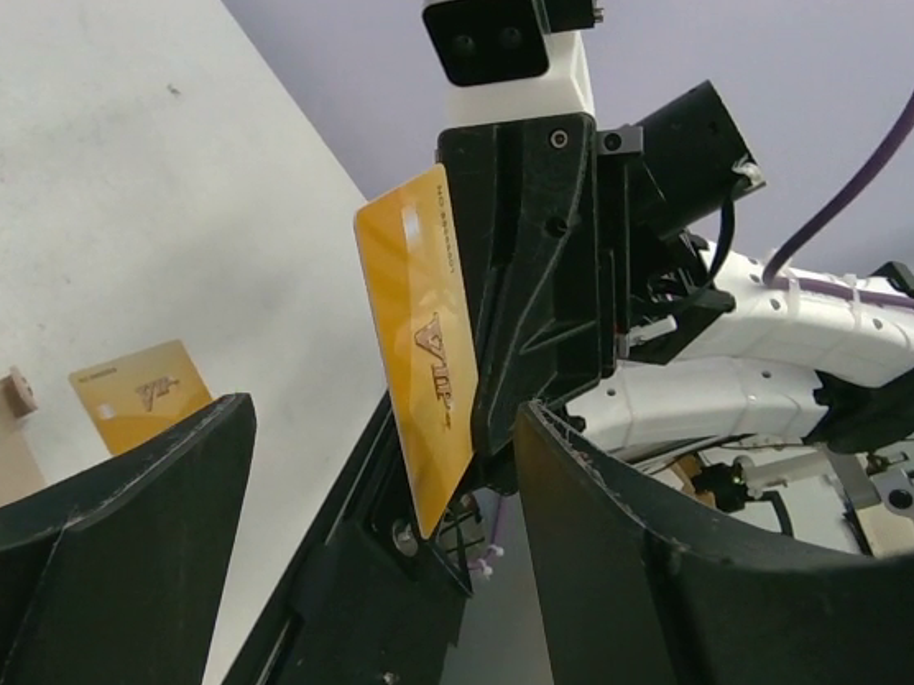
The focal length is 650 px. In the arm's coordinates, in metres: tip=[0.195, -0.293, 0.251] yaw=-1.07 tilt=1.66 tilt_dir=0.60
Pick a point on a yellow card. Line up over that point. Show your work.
Yellow card: at (403, 232)
Spot straight below the gripper: (380, 413)
Error right in the image ≈ -0.019 m (as if seen from straight overhead; perspective puts the point's pixel right of the landing spot)
Error up in the image ≈ 0.031 m
Image right, in the arm's axes = (cos(yaw), sin(yaw)) = (cos(-1.07), sin(-1.07)) = (0.480, -0.877)
Image up, in the arm's axes = (-sin(yaw), cos(yaw)) = (0.877, 0.480)
Move = error right * image right + error up * image up = -0.019 * (0.480, -0.877) + 0.031 * (0.877, 0.480) = (0.018, 0.032) m
Goal = tip + move = (0.195, -0.293) + (0.018, 0.032) = (0.213, -0.261) m
Distance to move = sqrt(0.018^2 + 0.032^2) = 0.037 m
Lined up to begin with (within 0.02 m)? 0.037 >= 0.02, so no
